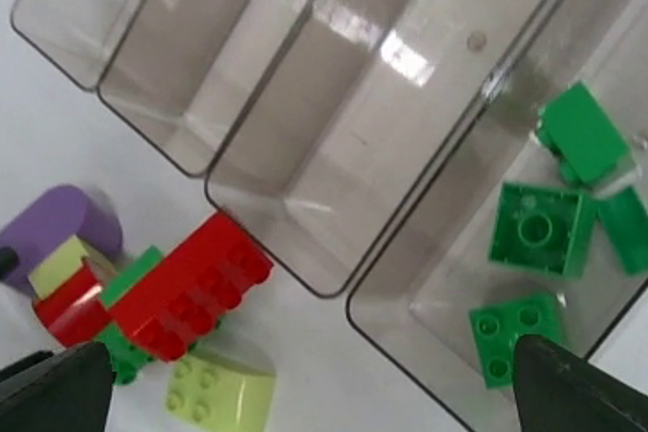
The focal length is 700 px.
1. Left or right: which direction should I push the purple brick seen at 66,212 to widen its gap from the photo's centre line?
left
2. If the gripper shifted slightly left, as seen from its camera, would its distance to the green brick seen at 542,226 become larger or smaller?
larger
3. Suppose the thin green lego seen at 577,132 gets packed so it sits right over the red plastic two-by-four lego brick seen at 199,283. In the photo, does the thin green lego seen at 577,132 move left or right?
left
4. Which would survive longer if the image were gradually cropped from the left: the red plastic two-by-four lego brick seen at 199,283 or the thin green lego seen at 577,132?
the thin green lego
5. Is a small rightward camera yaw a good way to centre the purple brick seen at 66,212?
no
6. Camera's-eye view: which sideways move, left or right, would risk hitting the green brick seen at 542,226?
right
